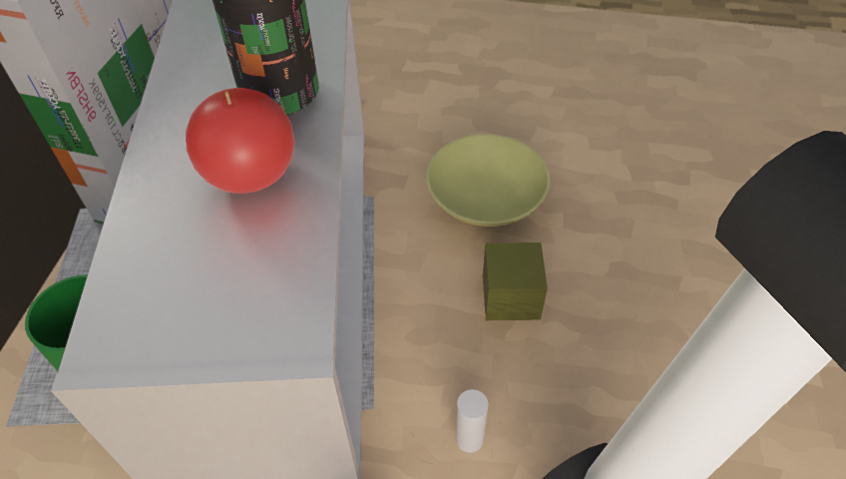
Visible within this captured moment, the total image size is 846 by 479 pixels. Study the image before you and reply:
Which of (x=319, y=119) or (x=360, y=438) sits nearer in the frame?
(x=319, y=119)

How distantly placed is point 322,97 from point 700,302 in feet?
1.455

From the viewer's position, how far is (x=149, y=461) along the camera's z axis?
545 millimetres

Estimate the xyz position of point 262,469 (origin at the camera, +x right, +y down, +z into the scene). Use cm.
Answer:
(-12.8, 18.4, 56.8)

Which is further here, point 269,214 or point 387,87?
point 387,87

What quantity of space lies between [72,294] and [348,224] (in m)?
0.291

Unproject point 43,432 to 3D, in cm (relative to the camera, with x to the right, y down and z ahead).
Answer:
(-35.7, 18.2, 66.7)

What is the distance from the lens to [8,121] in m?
1.171

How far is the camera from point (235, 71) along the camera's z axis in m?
0.579

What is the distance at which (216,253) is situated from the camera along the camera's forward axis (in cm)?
51.8

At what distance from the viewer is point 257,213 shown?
54.2 cm

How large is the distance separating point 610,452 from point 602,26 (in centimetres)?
76.6

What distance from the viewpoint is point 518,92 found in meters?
0.962

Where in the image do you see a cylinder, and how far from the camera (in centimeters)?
(471, 420), 59.5 centimeters

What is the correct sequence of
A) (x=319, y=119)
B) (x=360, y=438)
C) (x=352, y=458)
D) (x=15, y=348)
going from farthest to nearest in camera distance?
1. (x=15, y=348)
2. (x=360, y=438)
3. (x=319, y=119)
4. (x=352, y=458)

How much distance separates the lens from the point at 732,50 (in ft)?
3.321

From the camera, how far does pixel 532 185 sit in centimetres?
83.3

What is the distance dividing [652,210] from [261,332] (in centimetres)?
52.5
